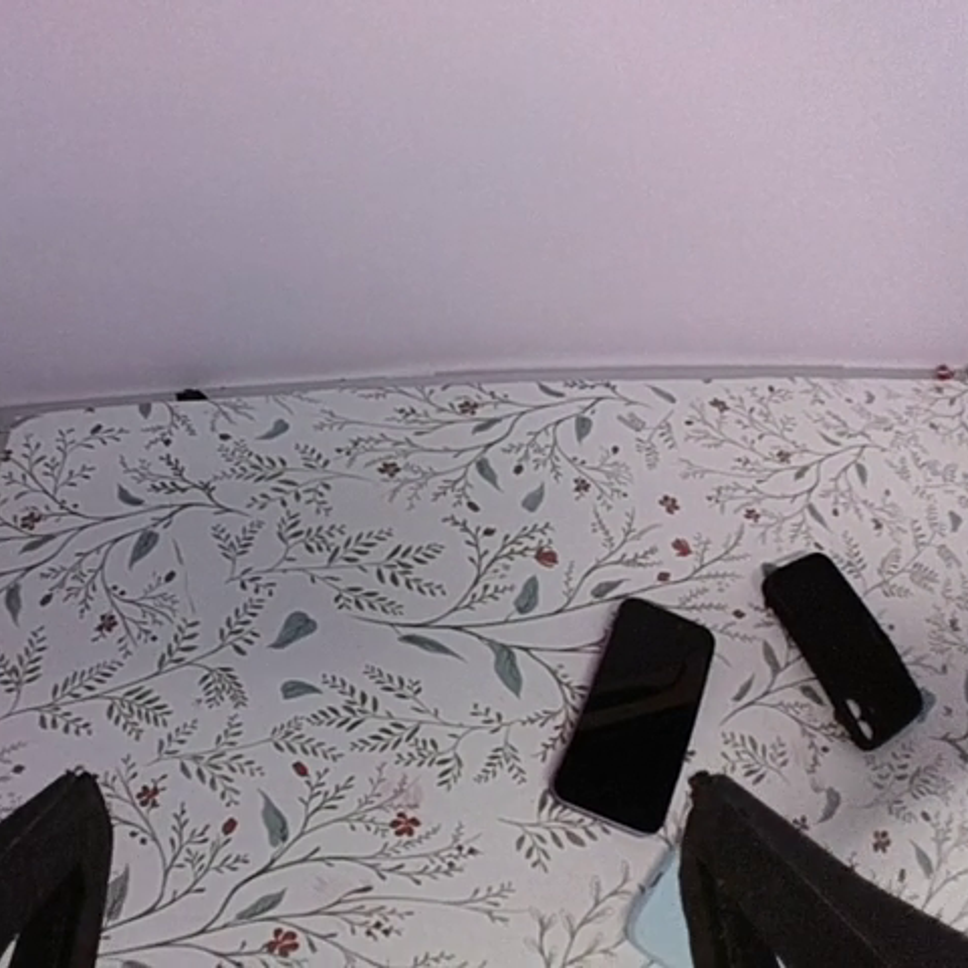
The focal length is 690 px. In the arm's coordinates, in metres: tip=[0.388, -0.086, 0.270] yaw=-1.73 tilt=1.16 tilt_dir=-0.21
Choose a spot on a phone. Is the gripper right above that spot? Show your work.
Phone: pixel (624, 757)
Spot straight below the gripper: (339, 922)
Offset right in the image: about 0.159 m
Offset up in the image: about 0.087 m
Image right, in the arm's axes = (cos(yaw), sin(yaw)) = (cos(-1.73), sin(-1.73)) = (-0.159, -0.987)
Image up, in the arm's axes = (-sin(yaw), cos(yaw)) = (0.987, -0.159)
Move = offset right * image right + offset up * image up = 0.159 * (-0.159, -0.987) + 0.087 * (0.987, -0.159) = (0.061, -0.171) m
New position = tip + move = (0.388, -0.086) + (0.061, -0.171) = (0.449, -0.257) m
Distance to move = sqrt(0.061^2 + (-0.171)^2) = 0.182 m
Lined up (within 0.02 m)? 0.182 >= 0.02, so no
